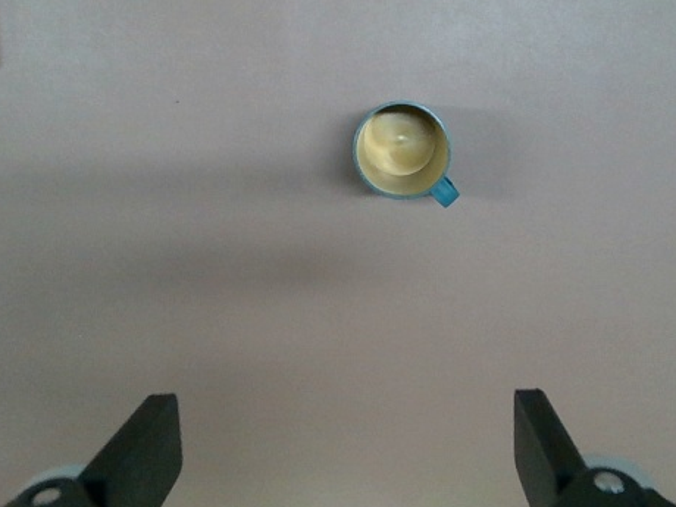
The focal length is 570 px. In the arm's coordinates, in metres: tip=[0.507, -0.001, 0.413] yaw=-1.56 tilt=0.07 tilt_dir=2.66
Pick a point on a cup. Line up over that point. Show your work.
Cup: at (401, 150)
Where the gripper would land: (385, 179)
Error right in the image ≈ 0.016 m
Error up in the image ≈ 0.026 m
Image right, in the arm's axes = (cos(yaw), sin(yaw)) = (cos(-1.56), sin(-1.56)) = (0.011, -1.000)
Image up, in the arm's axes = (-sin(yaw), cos(yaw)) = (1.000, 0.011)
Move = error right * image right + error up * image up = 0.016 * (0.011, -1.000) + 0.026 * (1.000, 0.011) = (0.026, -0.016) m
New position = tip + move = (0.507, -0.001) + (0.026, -0.016) = (0.533, -0.017) m
Distance to move = sqrt(0.026^2 + (-0.016)^2) = 0.031 m
Lined up before the move (within 0.02 m)? 0.031 >= 0.02, so no
